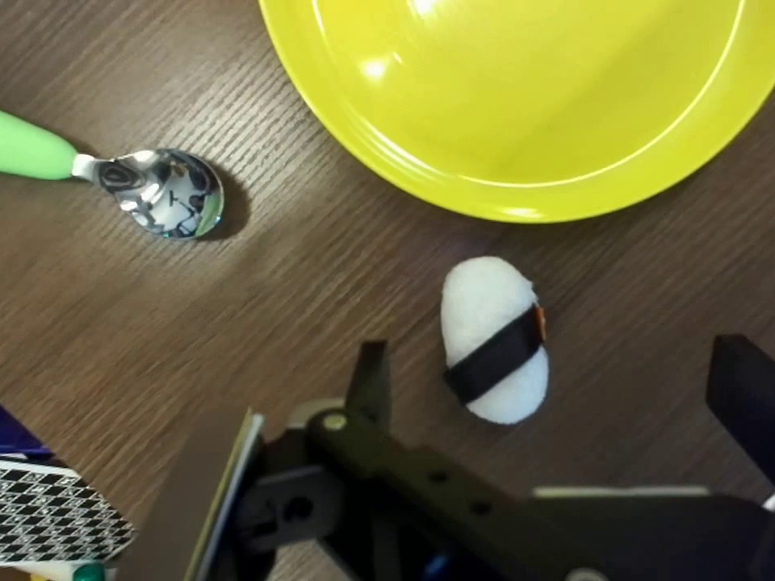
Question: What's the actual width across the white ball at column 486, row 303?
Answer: around 33 mm

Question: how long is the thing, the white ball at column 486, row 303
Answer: around 57 mm

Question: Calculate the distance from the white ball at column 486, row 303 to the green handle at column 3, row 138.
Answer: around 159 mm

